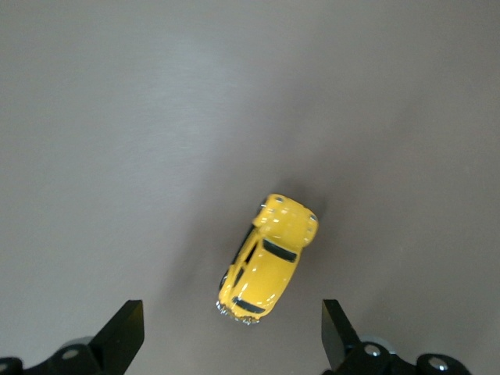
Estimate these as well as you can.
The car appears at a camera distance of twenty-three centimetres.
Lengthwise, the car comes in at around eleven centimetres.
The car is roughly five centimetres across.
